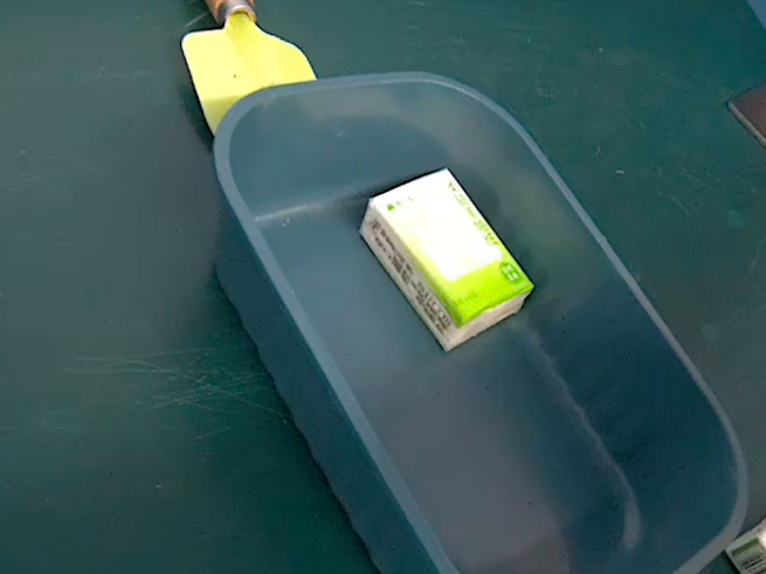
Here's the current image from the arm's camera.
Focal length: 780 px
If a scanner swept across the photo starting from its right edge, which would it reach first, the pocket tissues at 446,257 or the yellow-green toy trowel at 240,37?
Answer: the pocket tissues
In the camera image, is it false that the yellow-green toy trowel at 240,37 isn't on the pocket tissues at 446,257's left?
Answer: yes
